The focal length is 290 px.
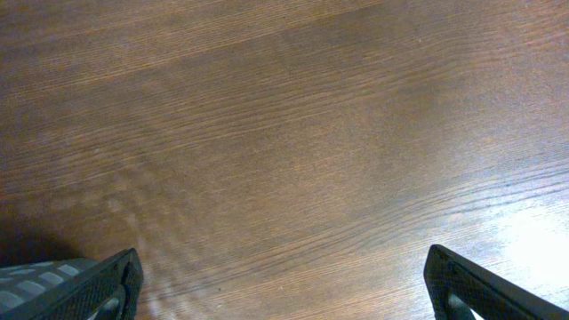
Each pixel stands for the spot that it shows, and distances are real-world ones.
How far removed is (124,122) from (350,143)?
26.8 cm

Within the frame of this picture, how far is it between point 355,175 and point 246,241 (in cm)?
15.1

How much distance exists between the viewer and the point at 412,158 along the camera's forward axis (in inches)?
13.44

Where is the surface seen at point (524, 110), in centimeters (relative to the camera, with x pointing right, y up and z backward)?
(28.4, 6.0, -34.0)

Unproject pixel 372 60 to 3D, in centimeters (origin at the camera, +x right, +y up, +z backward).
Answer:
(10.1, 11.7, -33.7)

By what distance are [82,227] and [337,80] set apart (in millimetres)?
351

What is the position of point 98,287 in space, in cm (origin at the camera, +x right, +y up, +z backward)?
(-4.8, -3.2, -7.3)

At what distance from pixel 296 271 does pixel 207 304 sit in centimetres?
11.5

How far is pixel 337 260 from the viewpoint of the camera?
1.133 feet

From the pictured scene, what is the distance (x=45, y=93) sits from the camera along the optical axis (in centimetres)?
33.8

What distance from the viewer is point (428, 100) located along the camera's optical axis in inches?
13.34

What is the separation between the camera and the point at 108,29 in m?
0.335

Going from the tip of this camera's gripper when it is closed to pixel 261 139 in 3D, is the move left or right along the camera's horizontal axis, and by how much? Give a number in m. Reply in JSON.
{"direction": "left", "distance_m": 0.027}

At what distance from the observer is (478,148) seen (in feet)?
1.119

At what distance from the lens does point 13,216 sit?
13.48 inches

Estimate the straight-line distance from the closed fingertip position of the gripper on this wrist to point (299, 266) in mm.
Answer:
267

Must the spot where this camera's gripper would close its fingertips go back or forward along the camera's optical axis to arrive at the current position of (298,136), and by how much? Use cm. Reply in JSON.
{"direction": "forward", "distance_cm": 24.5}

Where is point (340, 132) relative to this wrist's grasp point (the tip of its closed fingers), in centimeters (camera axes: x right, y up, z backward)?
(6.6, 6.7, -24.5)

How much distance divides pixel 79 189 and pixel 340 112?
32.4 centimetres

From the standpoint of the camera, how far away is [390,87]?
1.109 feet

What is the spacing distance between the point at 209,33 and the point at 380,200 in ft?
0.924

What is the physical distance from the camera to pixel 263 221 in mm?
343
